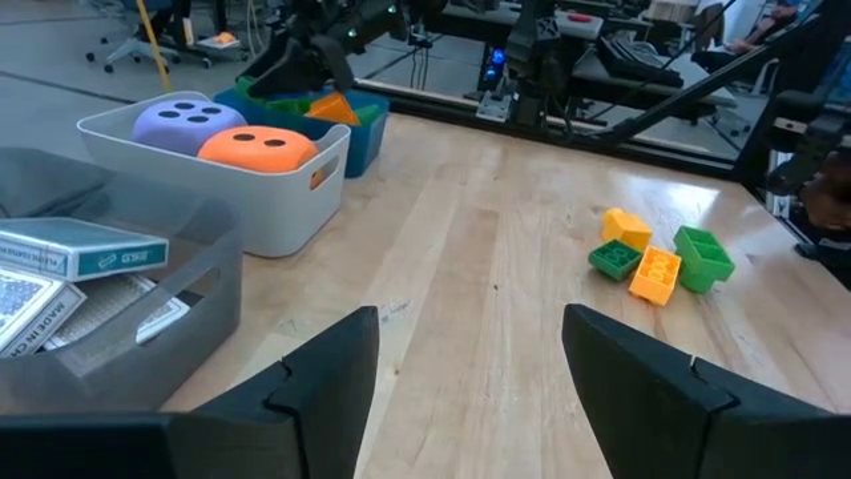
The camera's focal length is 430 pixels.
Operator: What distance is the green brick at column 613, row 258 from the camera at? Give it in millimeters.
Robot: 410mm
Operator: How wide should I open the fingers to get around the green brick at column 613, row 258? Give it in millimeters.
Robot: 37mm
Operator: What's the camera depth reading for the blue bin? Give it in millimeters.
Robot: 492mm
